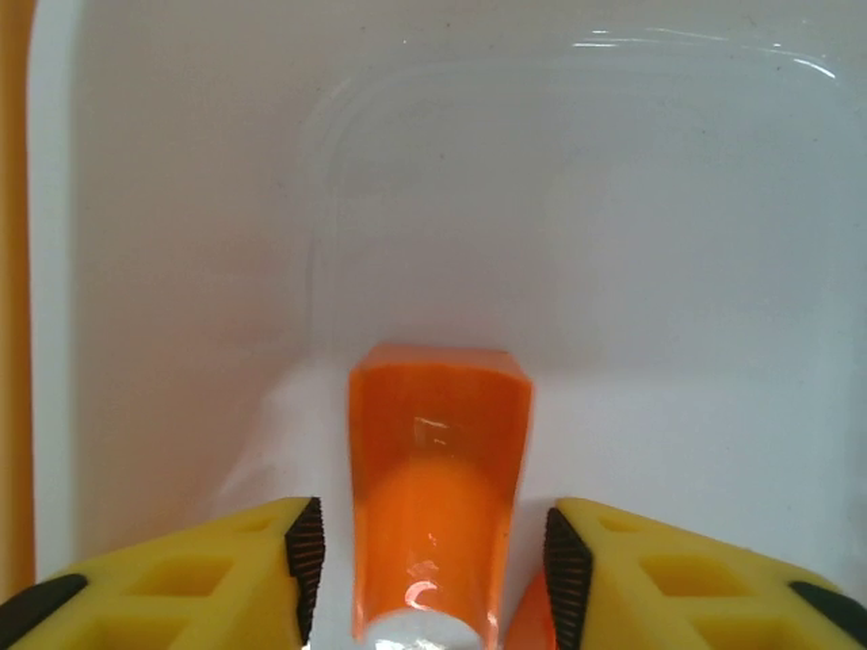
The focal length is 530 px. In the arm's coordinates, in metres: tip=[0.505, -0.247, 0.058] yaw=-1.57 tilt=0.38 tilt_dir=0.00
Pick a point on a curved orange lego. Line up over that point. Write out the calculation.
Curved orange lego: pixel (438, 416)
Where the gripper would land: (434, 502)
Offset right in the picture ≈ 0.001 m
Offset up in the picture ≈ 0.018 m
Picture right, in the arm's axes = (cos(yaw), sin(yaw)) = (cos(-1.57), sin(-1.57)) = (0.001, -1.000)
Picture up, in the arm's axes = (-sin(yaw), cos(yaw)) = (1.000, 0.001)
Move = offset right · picture right + offset up · picture up = 0.001 · (0.001, -1.000) + 0.018 · (1.000, 0.001) = (0.018, -0.001) m
Target = tip + move = (0.505, -0.247) + (0.018, -0.001) = (0.523, -0.248) m
Length of the move = √(0.018² + (-0.001)²) = 0.018 m
Lined up already (within 0.02 m)? 0.018 < 0.02, so yes
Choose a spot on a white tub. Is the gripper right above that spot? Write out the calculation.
White tub: pixel (606, 190)
Where the gripper would land: (434, 502)
Offset right in the picture ≈ 0.040 m
Offset up in the picture ≈ 0.063 m
Picture right, in the arm's axes = (cos(yaw), sin(yaw)) = (cos(-1.57), sin(-1.57)) = (0.001, -1.000)
Picture up, in the arm's axes = (-sin(yaw), cos(yaw)) = (1.000, 0.001)
Move = offset right · picture right + offset up · picture up = 0.040 · (0.001, -1.000) + 0.063 · (1.000, 0.001) = (0.063, -0.040) m
Target = tip + move = (0.505, -0.247) + (0.063, -0.040) = (0.568, -0.287) m
Length of the move = √(0.063² + (-0.040)²) = 0.075 m
Lined up (within 0.02 m)? 0.075 ≥ 0.02, so no
